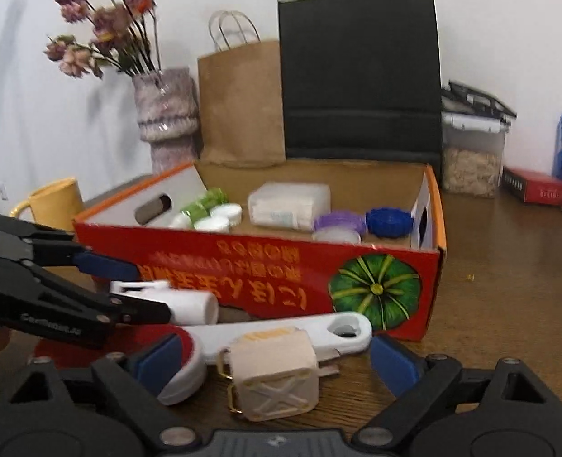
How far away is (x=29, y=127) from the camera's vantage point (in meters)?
0.992

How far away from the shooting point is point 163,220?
1.312 feet

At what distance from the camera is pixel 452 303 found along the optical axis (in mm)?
240

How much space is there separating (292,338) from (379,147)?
15.74 inches

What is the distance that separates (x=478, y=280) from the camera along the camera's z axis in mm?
264

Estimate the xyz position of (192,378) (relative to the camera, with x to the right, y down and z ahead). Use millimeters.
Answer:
(-50, 84, 172)

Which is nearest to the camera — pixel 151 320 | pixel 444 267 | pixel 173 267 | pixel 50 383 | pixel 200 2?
pixel 50 383

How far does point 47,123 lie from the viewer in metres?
0.940

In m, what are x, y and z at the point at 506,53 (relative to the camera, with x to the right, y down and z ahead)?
(0.391, -0.318, 0.434)

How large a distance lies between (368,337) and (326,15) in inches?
18.56

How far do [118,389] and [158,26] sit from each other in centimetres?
82.3

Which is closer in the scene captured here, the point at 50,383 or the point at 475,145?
the point at 50,383

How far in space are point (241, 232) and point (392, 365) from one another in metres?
0.298

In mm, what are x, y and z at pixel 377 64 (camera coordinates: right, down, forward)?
(142, -246, 446)

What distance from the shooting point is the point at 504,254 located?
0.984 feet

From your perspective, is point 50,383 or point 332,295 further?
point 332,295

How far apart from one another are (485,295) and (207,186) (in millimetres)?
382

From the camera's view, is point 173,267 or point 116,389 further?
point 173,267

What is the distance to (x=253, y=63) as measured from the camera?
566 millimetres

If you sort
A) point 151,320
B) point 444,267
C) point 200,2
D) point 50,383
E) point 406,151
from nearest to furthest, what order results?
point 50,383 → point 151,320 → point 444,267 → point 406,151 → point 200,2

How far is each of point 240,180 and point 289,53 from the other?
230mm

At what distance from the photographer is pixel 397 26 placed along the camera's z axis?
1.344 ft

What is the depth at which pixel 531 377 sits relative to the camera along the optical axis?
67mm
